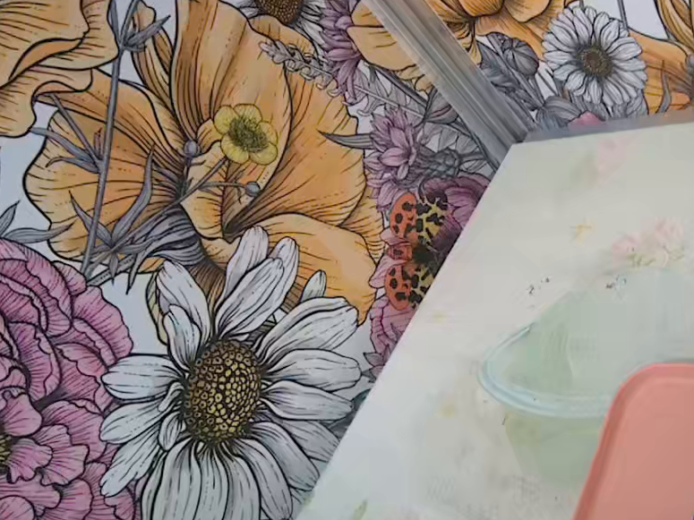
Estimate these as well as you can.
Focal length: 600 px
please estimate depth for the spot at pixel (679, 19)
In m, please.
Answer: 0.514 m
What's the depth to the spot at pixel (364, 152) in m?
Answer: 0.750 m
What's the camera depth reading for the spot at pixel (383, 344) in m?
Answer: 0.769 m
